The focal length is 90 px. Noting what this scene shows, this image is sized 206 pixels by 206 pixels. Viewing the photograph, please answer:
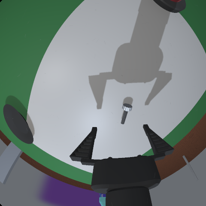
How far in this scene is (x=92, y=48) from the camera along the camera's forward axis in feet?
0.484

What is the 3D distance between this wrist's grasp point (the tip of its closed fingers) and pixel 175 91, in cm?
15.1

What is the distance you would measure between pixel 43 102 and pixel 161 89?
0.268 metres

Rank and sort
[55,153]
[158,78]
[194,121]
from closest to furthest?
[158,78], [194,121], [55,153]

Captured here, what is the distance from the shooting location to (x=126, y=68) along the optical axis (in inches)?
6.27

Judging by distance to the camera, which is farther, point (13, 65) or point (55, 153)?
point (55, 153)

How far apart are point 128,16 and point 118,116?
0.209 metres

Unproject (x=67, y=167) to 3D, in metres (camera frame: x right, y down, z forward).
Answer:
(-0.165, 0.282, 0.333)

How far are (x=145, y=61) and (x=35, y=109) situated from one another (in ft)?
0.923

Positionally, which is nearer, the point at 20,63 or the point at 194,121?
the point at 20,63

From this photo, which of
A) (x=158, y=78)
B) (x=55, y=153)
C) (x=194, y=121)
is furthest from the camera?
(x=55, y=153)

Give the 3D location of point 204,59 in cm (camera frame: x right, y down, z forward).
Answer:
(26.1, -11.6, 12.1)

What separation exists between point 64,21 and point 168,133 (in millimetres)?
382

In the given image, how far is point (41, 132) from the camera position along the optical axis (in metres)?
0.243

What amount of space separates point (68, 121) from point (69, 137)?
0.056 m

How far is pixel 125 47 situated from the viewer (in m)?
0.143

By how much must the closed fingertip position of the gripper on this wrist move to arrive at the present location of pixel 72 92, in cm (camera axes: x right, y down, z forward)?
(-9.5, -6.7, 1.6)

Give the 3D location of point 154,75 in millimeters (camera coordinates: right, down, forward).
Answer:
(100, -54, 160)

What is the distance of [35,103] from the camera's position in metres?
0.201

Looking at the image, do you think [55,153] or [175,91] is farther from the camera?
[55,153]

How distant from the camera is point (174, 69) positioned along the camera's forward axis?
0.488 feet

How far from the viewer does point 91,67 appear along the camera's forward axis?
163 mm

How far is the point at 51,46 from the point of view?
0.146 metres

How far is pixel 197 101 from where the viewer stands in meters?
0.172

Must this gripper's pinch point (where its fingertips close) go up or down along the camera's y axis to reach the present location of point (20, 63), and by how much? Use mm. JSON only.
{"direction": "up", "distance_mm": 143}

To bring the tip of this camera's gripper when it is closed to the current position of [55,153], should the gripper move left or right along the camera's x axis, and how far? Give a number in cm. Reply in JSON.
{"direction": "left", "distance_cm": 21.1}

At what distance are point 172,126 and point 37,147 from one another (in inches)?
19.39
